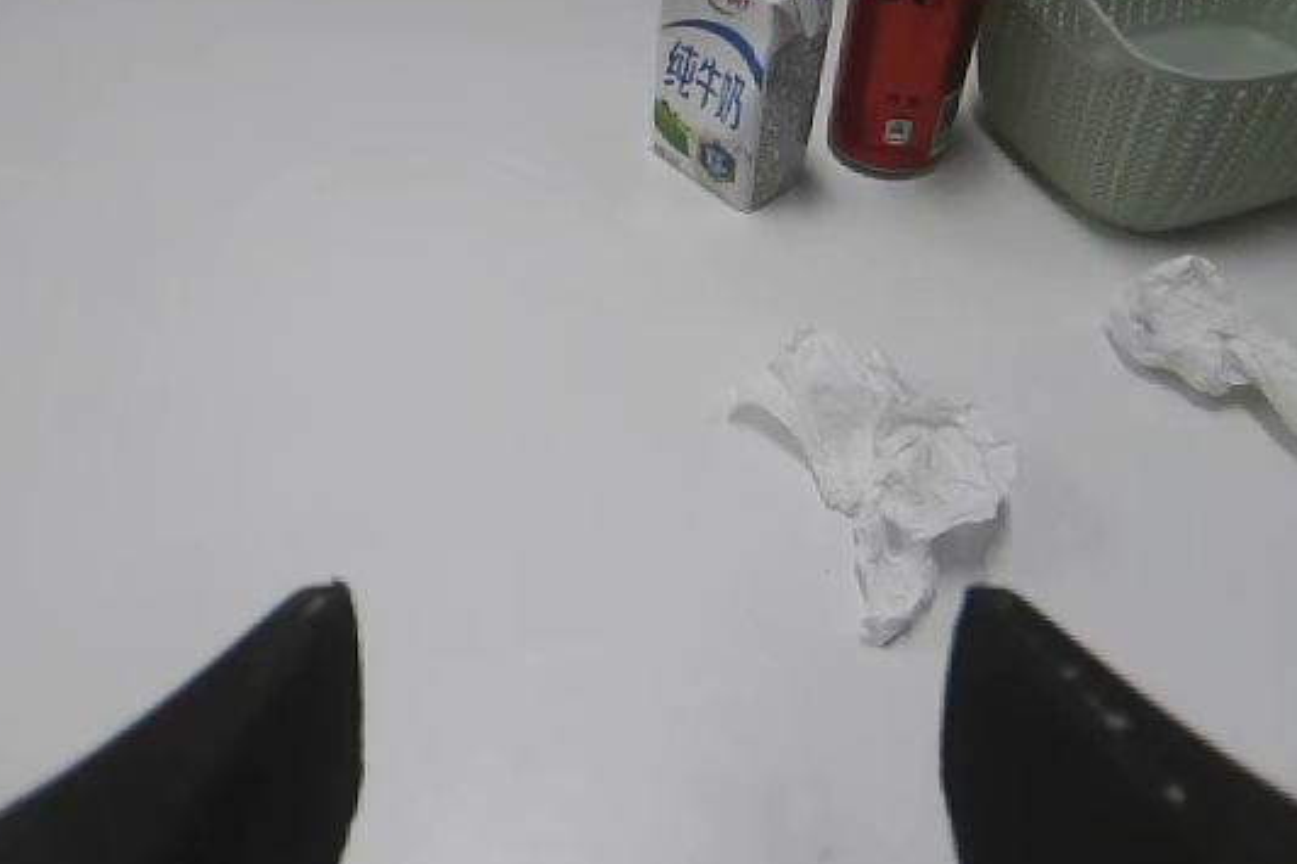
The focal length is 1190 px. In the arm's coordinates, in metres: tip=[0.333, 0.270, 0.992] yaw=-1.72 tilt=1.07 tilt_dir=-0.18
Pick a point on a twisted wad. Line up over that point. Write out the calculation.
Twisted wad: at (1242, 356)
Going straight down, the gripper lands: below the image
Offset right in the image ≈ 0.238 m
Offset up in the image ≈ 0.244 m
Image right, in the arm's axes = (cos(yaw), sin(yaw)) = (cos(-1.72), sin(-1.72)) = (-0.149, -0.989)
Image up, in the arm's axes = (-sin(yaw), cos(yaw)) = (0.989, -0.149)
Move = offset right * image right + offset up * image up = 0.238 * (-0.149, -0.989) + 0.244 * (0.989, -0.149) = (0.206, -0.272) m
New position = tip + move = (0.333, 0.270) + (0.206, -0.272) = (0.539, -0.002) m
Length of the move = sqrt(0.206^2 + (-0.272)^2) = 0.341 m
Lined up to begin with (within 0.02 m)? 0.341 >= 0.02, so no
